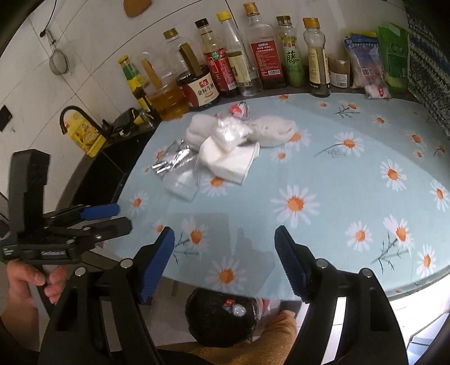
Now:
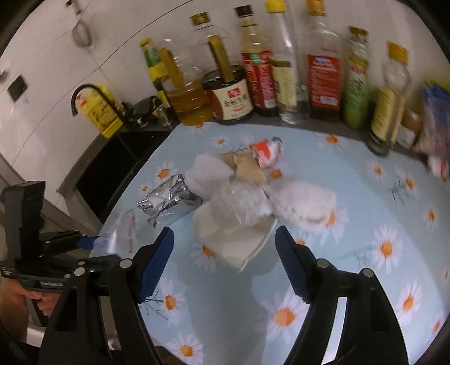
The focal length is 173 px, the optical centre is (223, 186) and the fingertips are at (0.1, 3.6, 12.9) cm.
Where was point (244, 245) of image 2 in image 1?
[242, 158]
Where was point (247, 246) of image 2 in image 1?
[244, 158]
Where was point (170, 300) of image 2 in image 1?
[196, 234]
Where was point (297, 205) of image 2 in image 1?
[269, 124]
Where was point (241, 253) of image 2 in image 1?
[241, 164]
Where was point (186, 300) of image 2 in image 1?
[210, 228]
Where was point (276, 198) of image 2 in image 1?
[253, 124]
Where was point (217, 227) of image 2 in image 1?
[219, 152]
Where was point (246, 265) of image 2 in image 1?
[248, 172]
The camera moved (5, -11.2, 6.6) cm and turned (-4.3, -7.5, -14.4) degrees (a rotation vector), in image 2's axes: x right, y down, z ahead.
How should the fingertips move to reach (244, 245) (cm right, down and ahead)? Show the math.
Same point in image 1: (242, 158)
Lens distortion: small
Without the rotation = (242, 158) rotated by (4.3, 7.5, 14.4) degrees = (274, 152)
Disparity in y = 152 - 245 = -93 px
Pixels from centre = 152 - 186 = -34 px
Depth = (focal length * move down - pixels from centre * move ahead) / disparity = (173 * (-11.2) - (-34) * 6.6) / (-93) = (-1937.6 - (-224.4)) / (-93) = -1713.2 / (-93) = 18.4 cm
Right of the camera: about 2.4 cm
Down from the camera: about 6.7 cm
Offset = (right, down, depth) - fingertips = (2.4, 6.7, 18.4) - (0.1, 3.6, 12.9) = (2.3, 3.1, 5.5) cm
Is that point where the fingertips would close? no
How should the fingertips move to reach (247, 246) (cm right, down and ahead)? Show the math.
Same point in image 1: (244, 158)
Lens distortion: small
Without the rotation = (244, 158) rotated by (4.3, 7.5, 14.4) degrees = (276, 153)
Disparity in y = 153 - 246 = -93 px
Pixels from centre = 153 - 186 = -33 px
Depth = (focal length * move down - pixels from centre * move ahead) / disparity = (173 * (-11.2) - (-33) * 6.6) / (-93) = (-1937.6 - (-217.8)) / (-93) = -1719.8 / (-93) = 18.5 cm
Right of the camera: about 2.7 cm
Down from the camera: about 6.8 cm
Offset = (right, down, depth) - fingertips = (2.7, 6.8, 18.5) - (0.1, 3.6, 12.9) = (2.6, 3.2, 5.6) cm
Is that point where the fingertips would close? no
